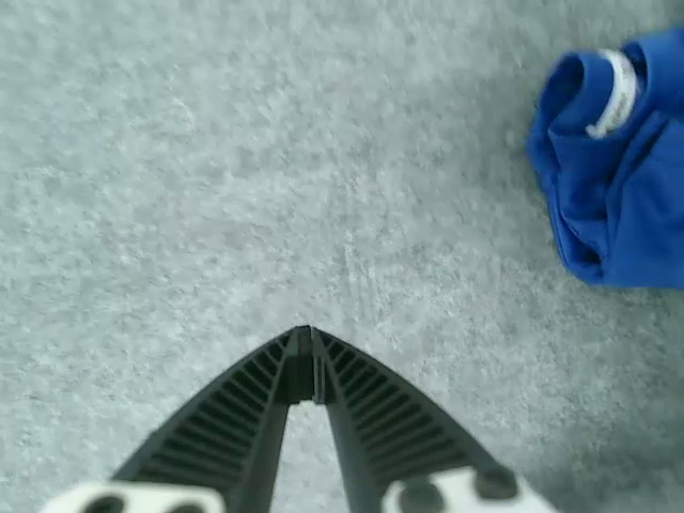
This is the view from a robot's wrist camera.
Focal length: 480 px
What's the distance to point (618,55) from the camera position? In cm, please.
I'd say 22.5 centimeters.
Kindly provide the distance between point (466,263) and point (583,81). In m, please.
Around 0.102 meters.
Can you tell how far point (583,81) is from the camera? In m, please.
It's roughly 0.227 meters from the lens.
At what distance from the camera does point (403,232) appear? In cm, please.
Point (403,232) sits about 26.4 centimeters away.
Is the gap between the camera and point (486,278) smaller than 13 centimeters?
no
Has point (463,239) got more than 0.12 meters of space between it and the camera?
yes
